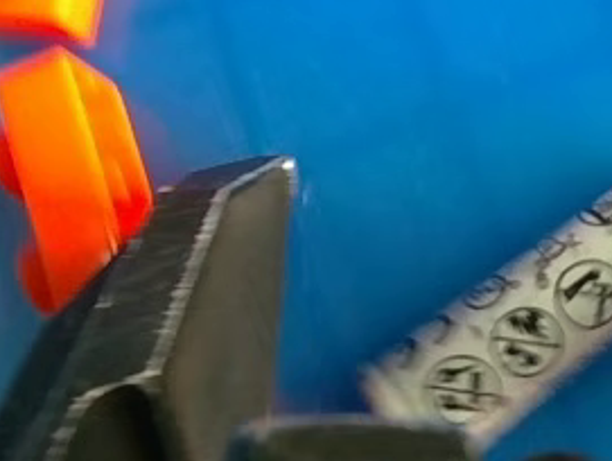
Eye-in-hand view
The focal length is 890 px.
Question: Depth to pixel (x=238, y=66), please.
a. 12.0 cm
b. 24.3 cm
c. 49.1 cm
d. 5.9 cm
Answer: a.

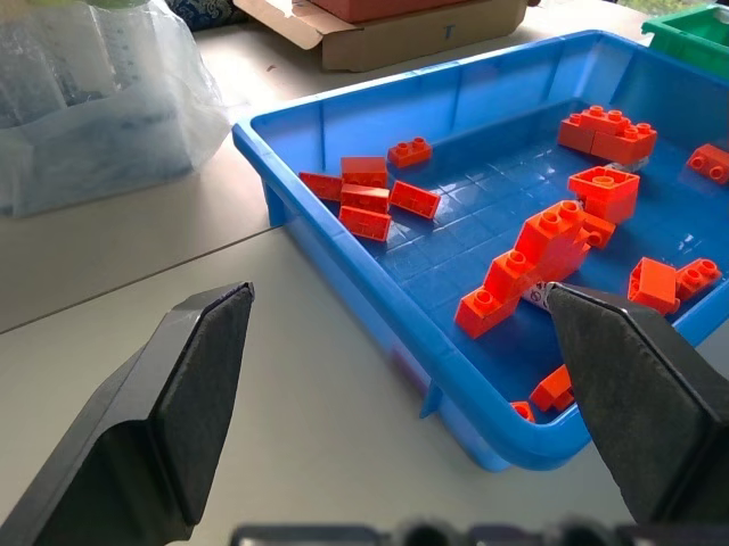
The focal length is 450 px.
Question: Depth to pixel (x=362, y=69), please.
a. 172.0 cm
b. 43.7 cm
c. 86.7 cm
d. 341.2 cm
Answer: b.

